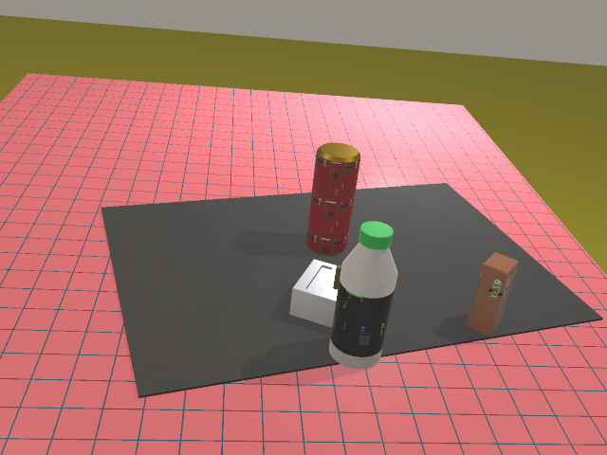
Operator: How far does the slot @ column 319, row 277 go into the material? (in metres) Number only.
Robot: 0.003
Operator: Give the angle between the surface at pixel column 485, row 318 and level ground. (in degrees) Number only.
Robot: 90
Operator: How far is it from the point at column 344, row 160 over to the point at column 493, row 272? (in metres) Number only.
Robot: 0.209
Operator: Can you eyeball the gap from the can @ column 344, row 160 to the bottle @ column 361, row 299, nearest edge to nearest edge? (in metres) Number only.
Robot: 0.151
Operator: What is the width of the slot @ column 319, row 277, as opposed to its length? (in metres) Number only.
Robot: 0.012
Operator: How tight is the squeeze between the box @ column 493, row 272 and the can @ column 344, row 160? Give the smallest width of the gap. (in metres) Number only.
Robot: 0.181
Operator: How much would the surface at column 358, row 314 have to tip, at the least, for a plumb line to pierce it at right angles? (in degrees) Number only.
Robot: 90
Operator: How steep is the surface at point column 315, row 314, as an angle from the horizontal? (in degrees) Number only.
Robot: 90
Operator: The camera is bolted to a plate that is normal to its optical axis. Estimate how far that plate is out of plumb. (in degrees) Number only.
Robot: 29
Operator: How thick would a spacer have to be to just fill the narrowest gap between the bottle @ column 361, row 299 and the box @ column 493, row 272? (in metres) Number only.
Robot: 0.113
